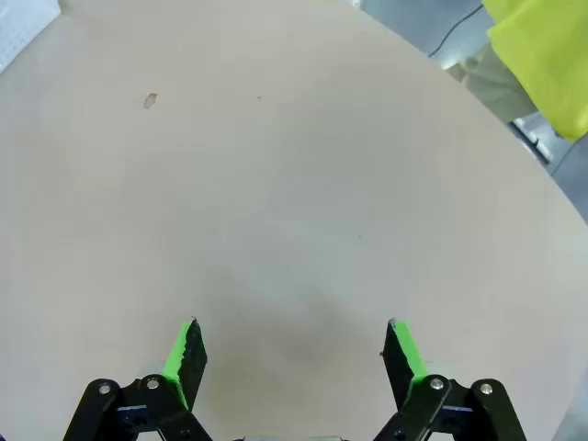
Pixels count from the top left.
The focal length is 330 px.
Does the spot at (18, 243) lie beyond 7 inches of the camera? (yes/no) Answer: Yes
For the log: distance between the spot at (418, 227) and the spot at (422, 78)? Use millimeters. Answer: About 164 millimeters, straight-line.
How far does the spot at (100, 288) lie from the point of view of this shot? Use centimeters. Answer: It's 23.0 centimeters away.
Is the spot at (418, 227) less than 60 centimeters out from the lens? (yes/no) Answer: Yes
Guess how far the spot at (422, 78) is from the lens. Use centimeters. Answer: The camera is 31.2 centimeters from the spot at (422, 78).
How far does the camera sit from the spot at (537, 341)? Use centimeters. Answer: About 28.4 centimeters from the camera.
